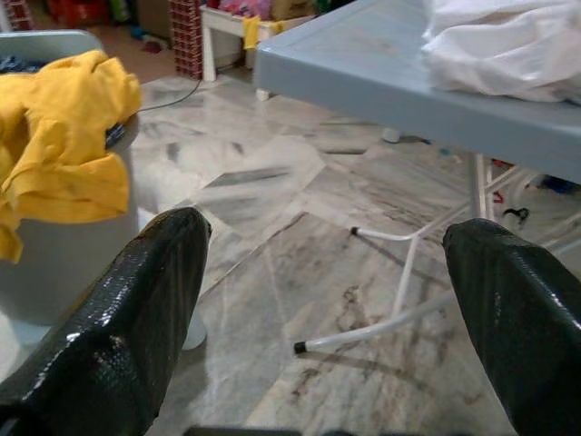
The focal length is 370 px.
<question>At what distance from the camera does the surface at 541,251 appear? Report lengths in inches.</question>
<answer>2.9 in</answer>
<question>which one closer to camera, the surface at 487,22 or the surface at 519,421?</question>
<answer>the surface at 519,421</answer>
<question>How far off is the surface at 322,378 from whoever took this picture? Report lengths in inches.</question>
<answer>34.9 in</answer>
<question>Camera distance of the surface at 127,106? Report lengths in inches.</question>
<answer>19.5 in</answer>
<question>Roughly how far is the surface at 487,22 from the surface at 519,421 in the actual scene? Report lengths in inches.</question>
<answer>17.3 in</answer>
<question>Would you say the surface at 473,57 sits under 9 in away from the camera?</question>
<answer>no</answer>
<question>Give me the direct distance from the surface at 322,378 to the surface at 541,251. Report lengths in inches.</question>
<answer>35.4 in</answer>
